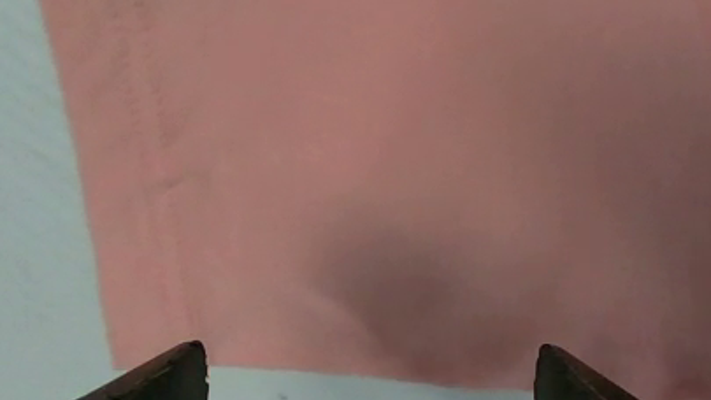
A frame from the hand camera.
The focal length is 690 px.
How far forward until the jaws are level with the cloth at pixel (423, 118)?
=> 4.7 cm
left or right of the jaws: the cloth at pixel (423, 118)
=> right
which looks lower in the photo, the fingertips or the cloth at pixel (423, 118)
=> the fingertips
